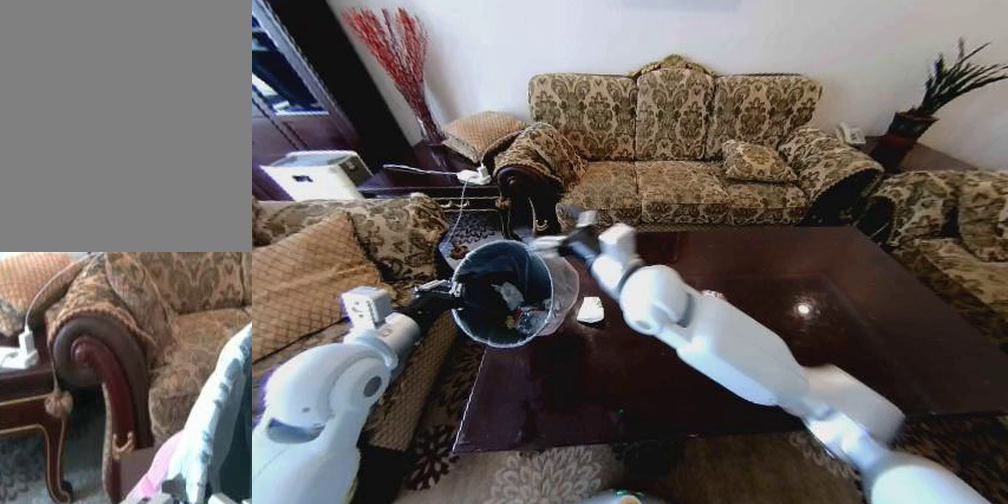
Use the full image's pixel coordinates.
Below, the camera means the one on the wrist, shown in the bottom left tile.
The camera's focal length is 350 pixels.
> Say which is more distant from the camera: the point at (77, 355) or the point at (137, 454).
The point at (77, 355)
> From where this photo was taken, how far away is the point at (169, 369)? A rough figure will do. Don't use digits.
One hundred thirty-one centimetres
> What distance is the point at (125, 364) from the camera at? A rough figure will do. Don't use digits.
One hundred twenty-seven centimetres
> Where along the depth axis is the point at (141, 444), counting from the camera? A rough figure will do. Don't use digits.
One hundred thirty-three centimetres
